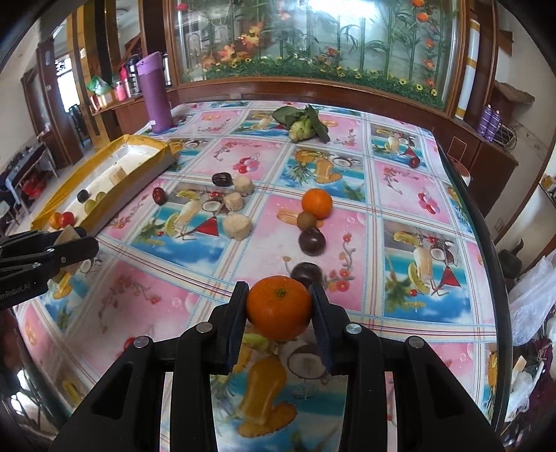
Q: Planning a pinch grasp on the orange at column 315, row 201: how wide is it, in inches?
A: Something like 1.4 inches.
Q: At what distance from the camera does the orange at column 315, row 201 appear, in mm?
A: The depth is 225 millimeters.
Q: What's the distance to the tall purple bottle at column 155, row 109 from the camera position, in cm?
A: It's 40.9 centimeters away.
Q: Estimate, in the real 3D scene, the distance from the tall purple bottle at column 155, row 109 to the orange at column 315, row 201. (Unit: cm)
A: Best guess: 48.0 centimeters.
